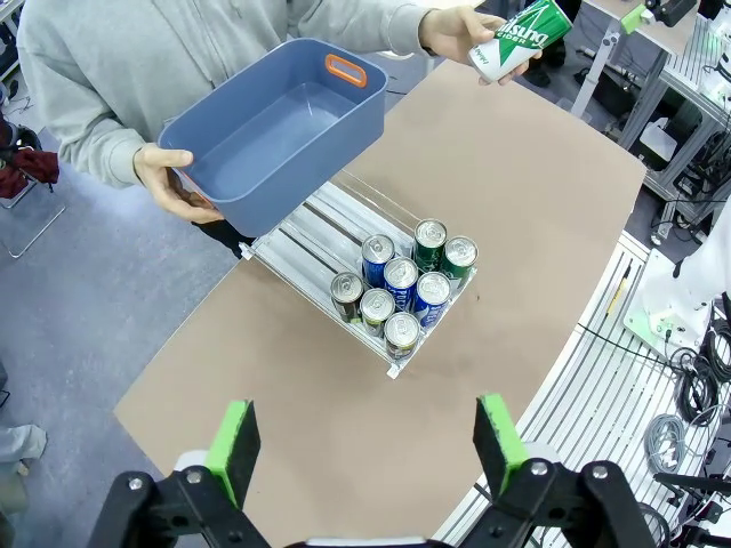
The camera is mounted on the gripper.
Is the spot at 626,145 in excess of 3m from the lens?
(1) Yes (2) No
2

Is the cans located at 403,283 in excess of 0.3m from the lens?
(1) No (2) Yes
2

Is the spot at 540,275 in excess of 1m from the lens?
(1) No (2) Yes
1

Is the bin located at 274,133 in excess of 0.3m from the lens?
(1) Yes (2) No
1

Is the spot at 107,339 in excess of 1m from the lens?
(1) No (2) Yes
2

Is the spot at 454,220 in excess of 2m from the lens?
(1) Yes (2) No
2

